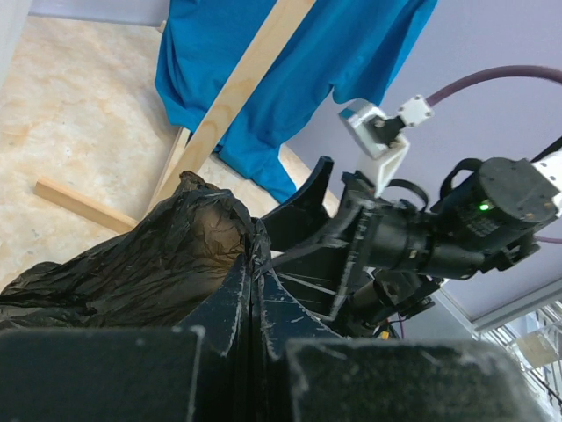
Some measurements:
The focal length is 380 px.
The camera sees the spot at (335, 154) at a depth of 89.9cm.
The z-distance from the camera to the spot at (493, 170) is 28.6cm.
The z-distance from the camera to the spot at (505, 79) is 71.0cm.
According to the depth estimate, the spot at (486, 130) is 75.4cm from the camera.
